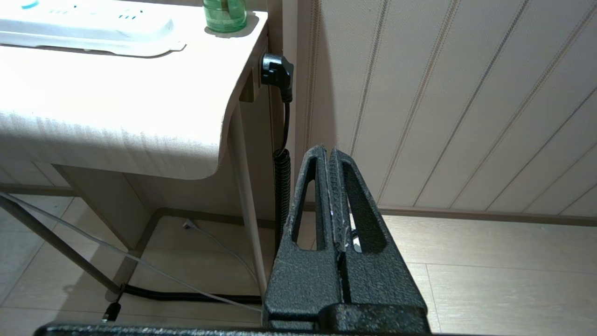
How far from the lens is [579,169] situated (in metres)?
0.75

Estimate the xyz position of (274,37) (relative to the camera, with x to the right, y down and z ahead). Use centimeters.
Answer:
(-3.2, -15.8, 36.2)

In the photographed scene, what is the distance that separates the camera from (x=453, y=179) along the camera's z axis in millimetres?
807

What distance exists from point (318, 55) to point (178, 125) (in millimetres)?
388

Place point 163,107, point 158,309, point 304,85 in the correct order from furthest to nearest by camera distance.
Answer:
point 158,309 → point 304,85 → point 163,107

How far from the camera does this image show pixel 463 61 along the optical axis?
550 mm

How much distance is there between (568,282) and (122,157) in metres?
1.17

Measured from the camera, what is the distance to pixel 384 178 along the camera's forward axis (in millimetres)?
816

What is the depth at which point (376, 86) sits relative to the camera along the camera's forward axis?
0.59m

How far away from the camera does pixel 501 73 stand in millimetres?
565

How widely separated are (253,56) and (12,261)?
1009 mm

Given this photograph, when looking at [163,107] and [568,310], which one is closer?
[163,107]

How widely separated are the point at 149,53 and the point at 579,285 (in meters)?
1.21

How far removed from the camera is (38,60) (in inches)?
10.76

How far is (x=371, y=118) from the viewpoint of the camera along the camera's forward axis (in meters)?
0.65

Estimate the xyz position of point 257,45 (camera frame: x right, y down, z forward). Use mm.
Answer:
(-43, -123, 300)

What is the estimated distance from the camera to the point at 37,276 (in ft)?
2.66

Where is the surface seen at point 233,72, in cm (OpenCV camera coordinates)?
(-5.7, -8.2, 25.6)

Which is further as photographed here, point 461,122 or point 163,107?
point 461,122

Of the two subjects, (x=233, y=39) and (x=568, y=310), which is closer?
(x=233, y=39)

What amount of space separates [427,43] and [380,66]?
3.42 inches

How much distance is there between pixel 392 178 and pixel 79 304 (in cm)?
89.3

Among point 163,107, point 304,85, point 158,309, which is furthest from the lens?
point 158,309
